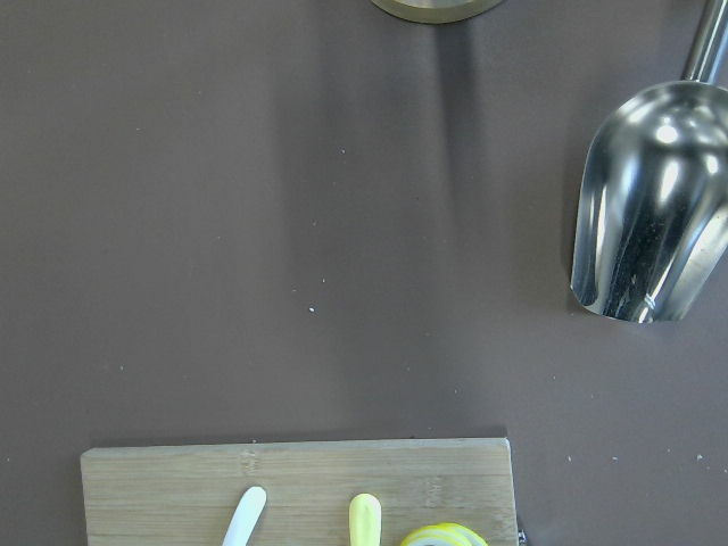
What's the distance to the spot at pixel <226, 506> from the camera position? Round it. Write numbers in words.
Thirty-nine centimetres.
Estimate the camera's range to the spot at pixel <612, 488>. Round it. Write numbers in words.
Thirty-five centimetres.
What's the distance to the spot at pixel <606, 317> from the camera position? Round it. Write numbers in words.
Thirty-five centimetres.
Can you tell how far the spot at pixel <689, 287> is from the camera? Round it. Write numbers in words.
Thirty-two centimetres.
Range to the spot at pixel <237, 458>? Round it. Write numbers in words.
Thirty-nine centimetres.
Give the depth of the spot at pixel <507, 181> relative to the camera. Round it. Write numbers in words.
Thirty-six centimetres.
